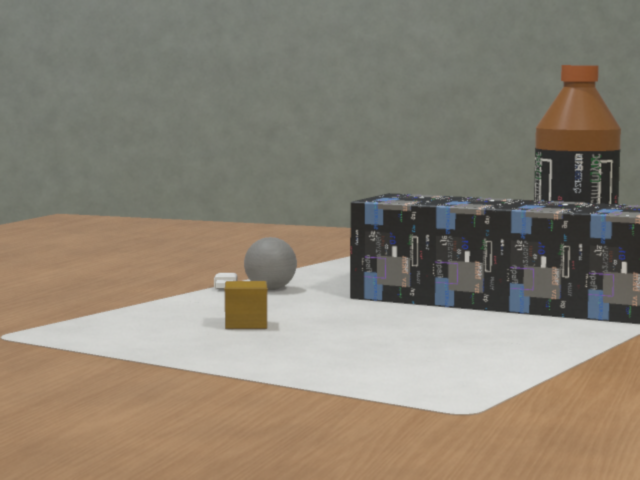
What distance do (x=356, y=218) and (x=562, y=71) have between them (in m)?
0.250

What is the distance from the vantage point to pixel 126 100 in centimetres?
439.8

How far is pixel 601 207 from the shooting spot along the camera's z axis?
2.948 ft

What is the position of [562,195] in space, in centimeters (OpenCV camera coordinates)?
(19.6, -3.6, 105.1)

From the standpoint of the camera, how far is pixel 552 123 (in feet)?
3.458

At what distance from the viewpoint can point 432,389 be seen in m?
0.680

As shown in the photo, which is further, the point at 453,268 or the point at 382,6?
the point at 382,6

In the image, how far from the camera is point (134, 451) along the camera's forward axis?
0.572 meters

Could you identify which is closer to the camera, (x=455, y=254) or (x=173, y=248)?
(x=455, y=254)

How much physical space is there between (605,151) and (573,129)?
32 millimetres

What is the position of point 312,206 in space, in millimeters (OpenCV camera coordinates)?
(-26, -114, 4423)

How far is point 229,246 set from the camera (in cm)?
122.2

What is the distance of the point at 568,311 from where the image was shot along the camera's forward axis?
873 millimetres

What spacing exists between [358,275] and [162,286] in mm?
162

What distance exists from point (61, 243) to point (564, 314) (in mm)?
551

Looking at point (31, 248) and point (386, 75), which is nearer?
point (31, 248)

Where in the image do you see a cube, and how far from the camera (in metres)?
(245, 305), 0.830 metres

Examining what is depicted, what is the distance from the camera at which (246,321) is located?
2.728 ft
